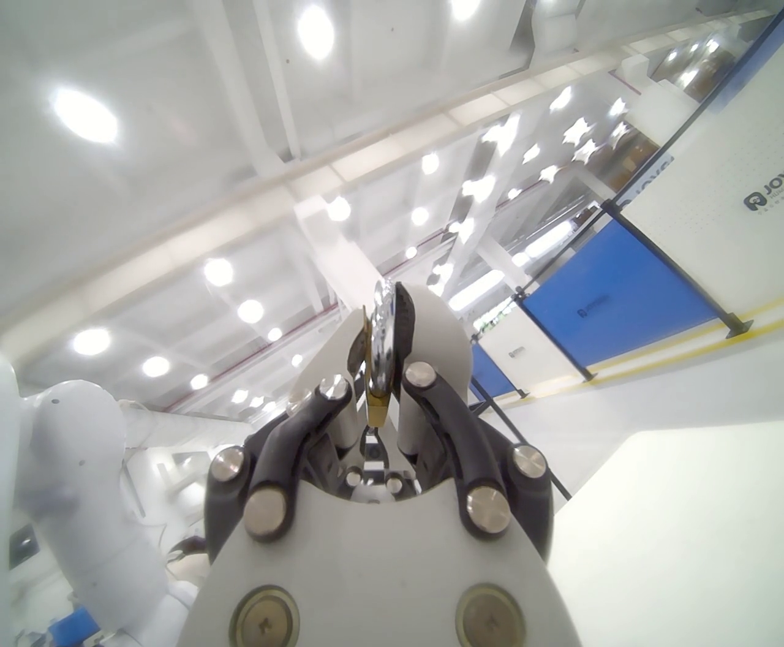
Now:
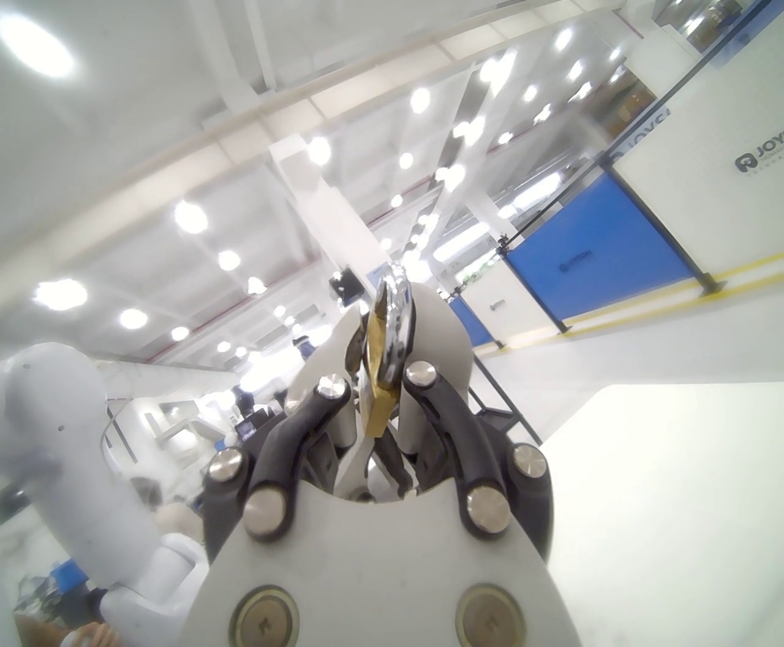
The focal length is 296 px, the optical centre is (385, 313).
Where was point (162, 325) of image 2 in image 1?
[183, 373]
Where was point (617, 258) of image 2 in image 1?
[636, 302]
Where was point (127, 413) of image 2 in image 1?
[140, 462]
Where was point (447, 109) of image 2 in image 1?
[456, 169]
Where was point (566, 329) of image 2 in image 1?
[591, 377]
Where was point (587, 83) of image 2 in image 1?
[589, 139]
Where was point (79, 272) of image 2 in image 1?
[110, 320]
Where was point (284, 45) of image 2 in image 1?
[308, 120]
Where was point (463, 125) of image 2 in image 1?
[472, 184]
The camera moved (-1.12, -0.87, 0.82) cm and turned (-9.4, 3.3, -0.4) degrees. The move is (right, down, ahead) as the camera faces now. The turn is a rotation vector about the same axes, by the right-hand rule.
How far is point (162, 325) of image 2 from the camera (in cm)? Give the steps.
In image 1: (183, 373)
Lens distortion: small
With the camera's turn undone = (183, 373) rotated by (9.4, -3.3, 0.4) degrees = (161, 324)
Disparity in x = 161 - 162 = -1 px, too small to triangulate
Estimated depth ≈ 477.6 cm
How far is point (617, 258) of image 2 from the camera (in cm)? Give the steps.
In image 1: (636, 302)
Lens distortion: too large to triangulate
Estimated depth ≈ 222.5 cm
